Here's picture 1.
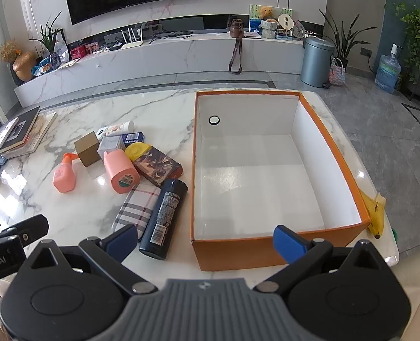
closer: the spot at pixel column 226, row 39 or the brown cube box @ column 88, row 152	The brown cube box @ column 88, row 152.
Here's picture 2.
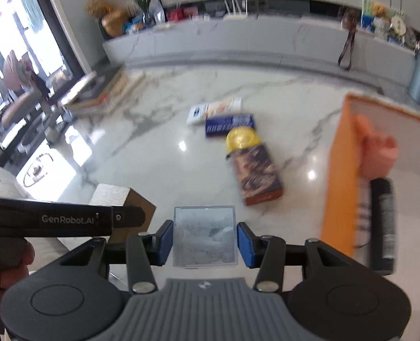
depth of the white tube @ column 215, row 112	39.9 cm.
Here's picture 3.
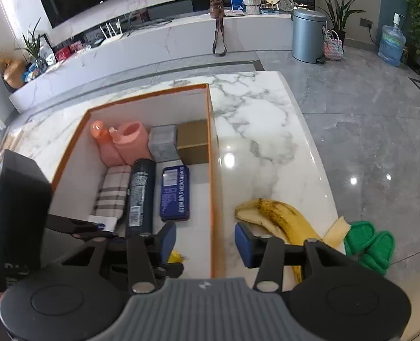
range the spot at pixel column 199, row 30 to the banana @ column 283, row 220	162.8 cm.
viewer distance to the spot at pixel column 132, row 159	34.3 cm.
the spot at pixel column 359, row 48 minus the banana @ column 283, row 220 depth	125.9 cm.
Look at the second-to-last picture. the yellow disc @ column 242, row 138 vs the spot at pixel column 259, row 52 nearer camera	The yellow disc @ column 242, row 138.
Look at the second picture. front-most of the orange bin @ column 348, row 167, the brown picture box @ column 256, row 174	The orange bin.
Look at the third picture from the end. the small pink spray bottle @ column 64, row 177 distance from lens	36.9 cm.
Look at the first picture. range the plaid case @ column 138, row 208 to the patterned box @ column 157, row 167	9.2 cm.
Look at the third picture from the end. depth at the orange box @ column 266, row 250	22.7 cm.
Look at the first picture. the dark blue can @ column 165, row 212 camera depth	31.7 cm.
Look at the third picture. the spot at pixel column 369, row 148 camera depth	81.5 cm.
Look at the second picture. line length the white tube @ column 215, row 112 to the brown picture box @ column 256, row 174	16.9 cm.
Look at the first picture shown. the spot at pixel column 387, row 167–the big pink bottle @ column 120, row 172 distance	135.1 cm.
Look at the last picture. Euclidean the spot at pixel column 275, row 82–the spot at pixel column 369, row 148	71.0 cm.
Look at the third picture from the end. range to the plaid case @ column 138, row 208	33.6 cm.
